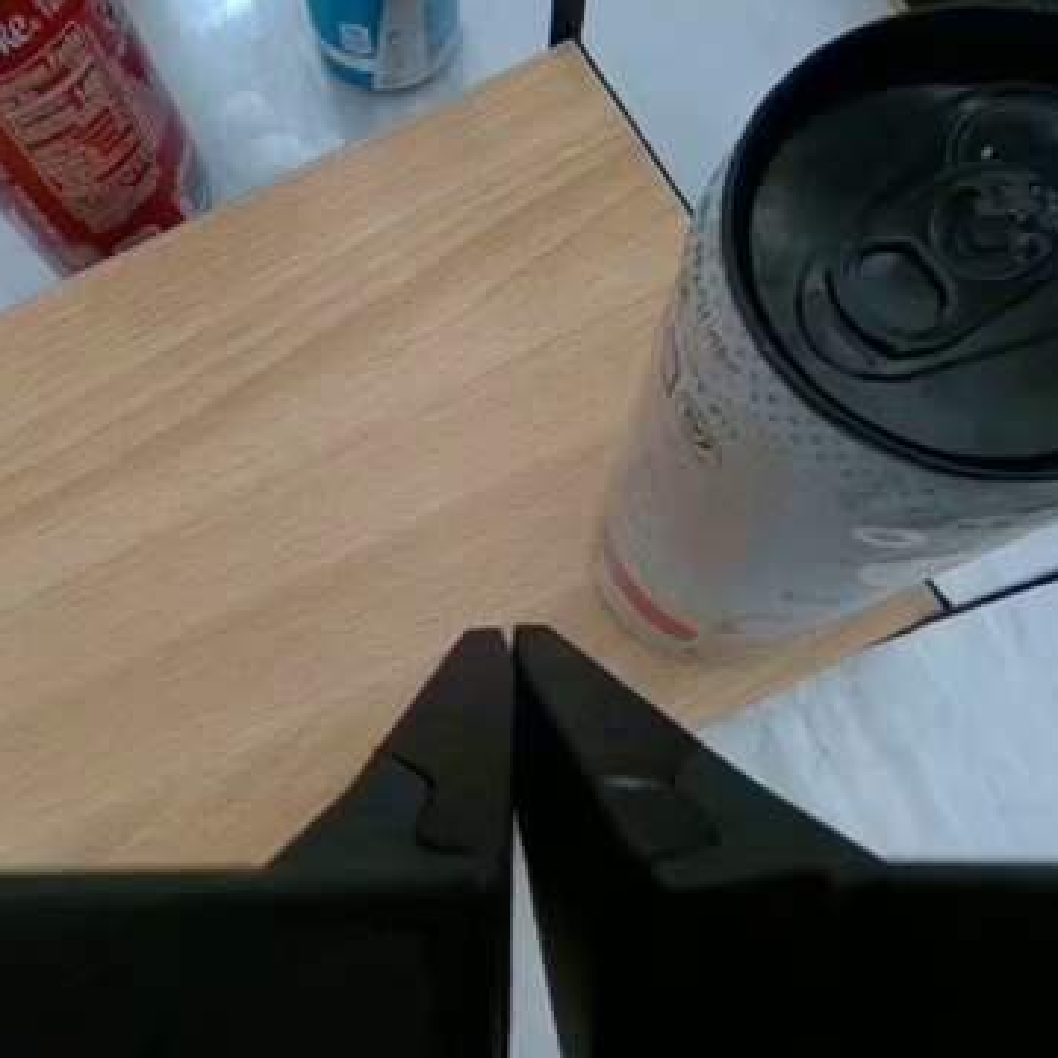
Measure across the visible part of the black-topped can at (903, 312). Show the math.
Real size ≈ 5.9 cm
Endpoints: (793, 76), (1008, 538)
Size in pixels = sqrt((1008 - 793)^2 + (538 - 76)^2) = 510 px
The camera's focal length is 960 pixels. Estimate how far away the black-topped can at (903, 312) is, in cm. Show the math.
Distance from the camera = focal length * real size / size in pixels = 960 * 5.9 / 510 = 11.1 cm
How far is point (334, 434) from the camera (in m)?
0.266
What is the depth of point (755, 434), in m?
0.115
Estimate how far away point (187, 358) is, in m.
0.276
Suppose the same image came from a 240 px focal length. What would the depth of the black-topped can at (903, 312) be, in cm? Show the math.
Distance from the camera = focal length * real size / size in pixels = 240 * 5.9 / 510 = 2.8 cm
